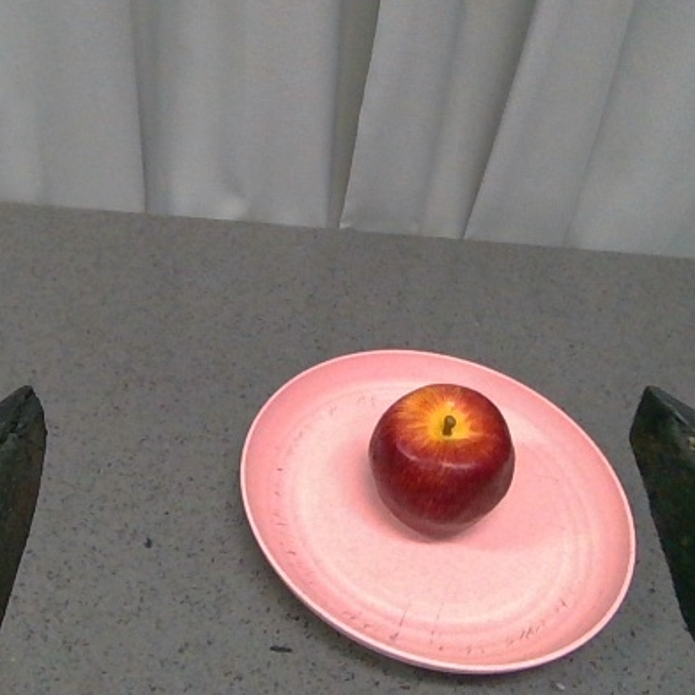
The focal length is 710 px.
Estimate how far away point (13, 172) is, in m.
0.72
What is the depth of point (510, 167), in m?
0.66
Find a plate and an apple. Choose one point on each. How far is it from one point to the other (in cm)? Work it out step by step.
Plate: pixel (504, 596), depth ≈ 38.2 cm
Apple: pixel (441, 448), depth ≈ 37.7 cm
Offset across the image ≈ 9.0 cm
Depth offset = 38.2 - 37.7 = 0.5 cm
Total distance = √(offset across the image² + depth offset²) = √(9.0² + 0.5²) = 9.0 cm
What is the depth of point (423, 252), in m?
0.70
